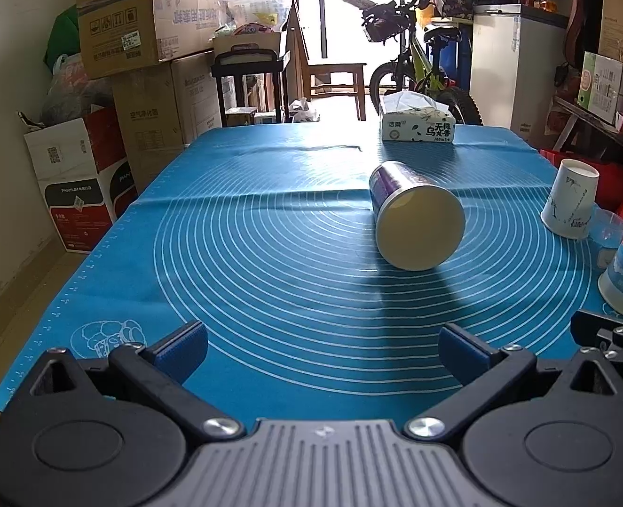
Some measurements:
(1) How far is the purple cup at (412, 221) located from the spot at pixel (554, 125), in cm?
Solution: 128.1
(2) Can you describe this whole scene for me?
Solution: A dark gripper reaches over a table covered with a blue mat printed with white rings, where a paper cup lies on its side with its open end facing the camera. A tissue box sits at the far edge of the mat, and more cups stand on the right. Behind the table is a cluttered room with stacked cardboard boxes, a wooden chair and a bicycle.
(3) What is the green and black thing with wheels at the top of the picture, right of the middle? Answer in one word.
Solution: Bicycle
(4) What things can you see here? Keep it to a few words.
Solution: Paper cups, tissue box, blue mat, cardboard boxes, chair, bicycle, gripper
